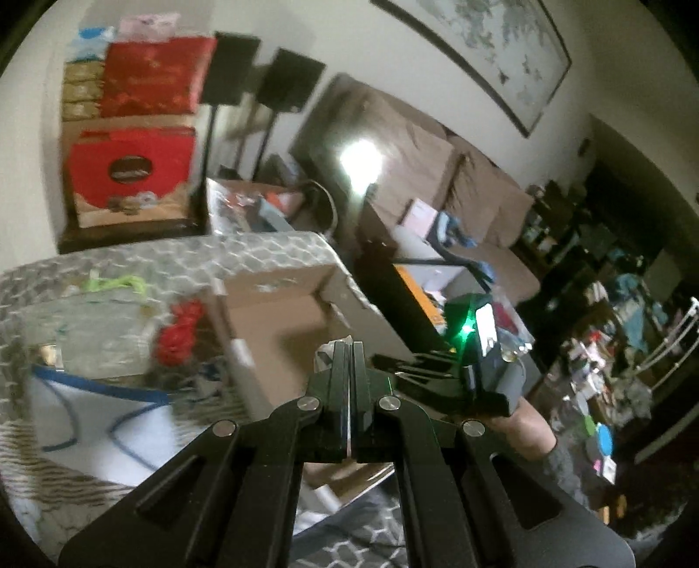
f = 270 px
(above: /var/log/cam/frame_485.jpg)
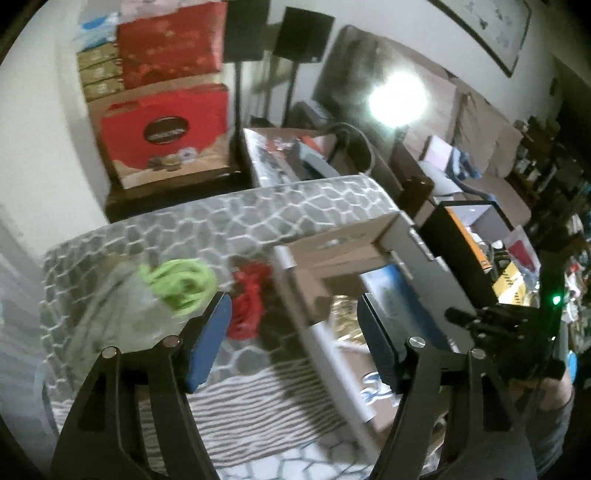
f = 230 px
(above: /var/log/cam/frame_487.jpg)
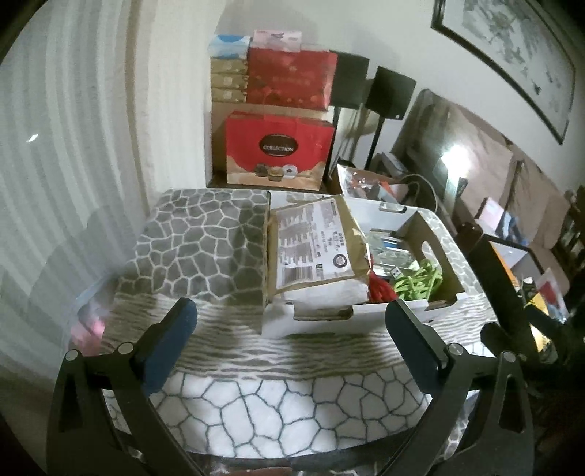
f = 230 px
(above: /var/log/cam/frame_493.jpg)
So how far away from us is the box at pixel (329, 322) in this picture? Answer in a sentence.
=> The camera is separated from the box at pixel (329, 322) by 197 millimeters.
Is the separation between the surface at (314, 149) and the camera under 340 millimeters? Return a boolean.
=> false
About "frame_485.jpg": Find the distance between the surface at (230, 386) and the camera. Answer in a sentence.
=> As far as I can tell, the surface at (230, 386) is 248 millimeters from the camera.
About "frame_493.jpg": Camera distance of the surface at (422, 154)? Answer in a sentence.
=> The surface at (422, 154) has a depth from the camera of 884 millimeters.
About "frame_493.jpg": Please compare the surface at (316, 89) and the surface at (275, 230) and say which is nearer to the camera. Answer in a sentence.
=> The nearer to the camera, of the surface at (316, 89) and the surface at (275, 230), is the surface at (275, 230).
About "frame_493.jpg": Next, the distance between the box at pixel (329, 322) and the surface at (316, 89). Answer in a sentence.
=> The Euclidean distance from the box at pixel (329, 322) to the surface at (316, 89) measures 686 millimeters.
